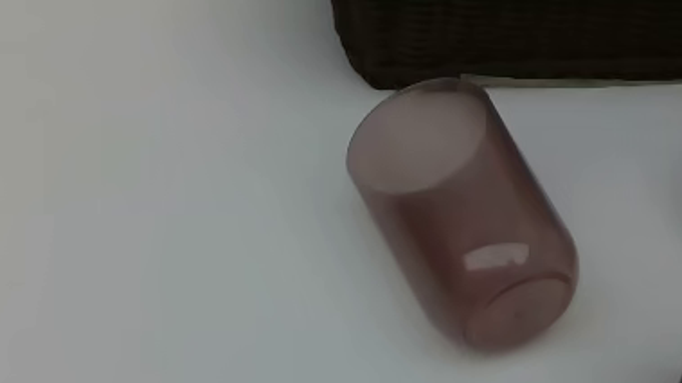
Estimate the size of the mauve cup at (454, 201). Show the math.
True span ≈ 11.3 cm
Endpoints: (392, 95), (534, 335)
Span in pixels = sqrt((534 - 392)^2 + (335 - 95)^2) = 279 px
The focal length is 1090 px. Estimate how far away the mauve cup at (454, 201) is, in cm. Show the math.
Depth = focal length * true span / span in pixels = 1090 * 11.3 / 279 = 44.1 cm
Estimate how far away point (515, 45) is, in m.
0.509
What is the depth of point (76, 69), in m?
0.537
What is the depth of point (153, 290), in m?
0.459
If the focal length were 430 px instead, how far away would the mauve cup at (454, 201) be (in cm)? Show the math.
Depth = focal length * true span / span in pixels = 430 * 11.3 / 279 = 17.4 cm
